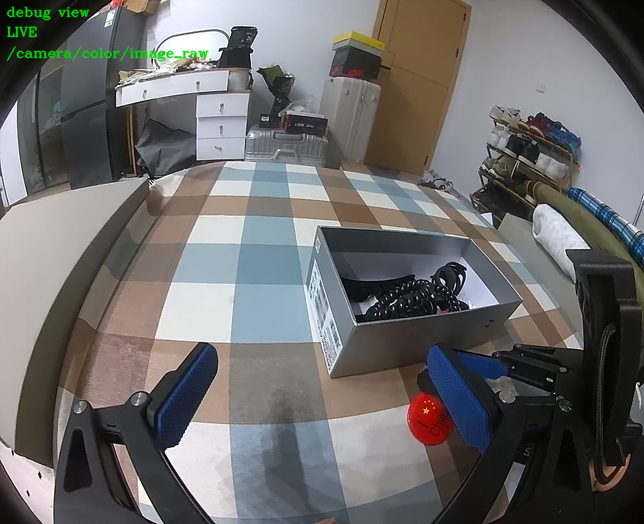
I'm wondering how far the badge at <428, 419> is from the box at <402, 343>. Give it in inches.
2.3 inches
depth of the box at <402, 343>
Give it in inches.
6.1 inches
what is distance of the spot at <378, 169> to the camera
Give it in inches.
81.8 inches
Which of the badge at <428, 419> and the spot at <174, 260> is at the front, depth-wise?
The badge at <428, 419>
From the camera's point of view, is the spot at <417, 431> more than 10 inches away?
No
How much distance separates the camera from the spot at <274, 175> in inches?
17.3 inches
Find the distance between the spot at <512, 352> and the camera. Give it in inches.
6.1 inches
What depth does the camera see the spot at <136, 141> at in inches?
49.4 inches
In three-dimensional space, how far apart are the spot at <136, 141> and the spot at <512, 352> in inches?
85.5 inches
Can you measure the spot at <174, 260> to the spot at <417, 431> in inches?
10.5 inches
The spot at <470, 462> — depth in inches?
4.8 inches
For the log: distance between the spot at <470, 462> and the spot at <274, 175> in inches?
19.8 inches
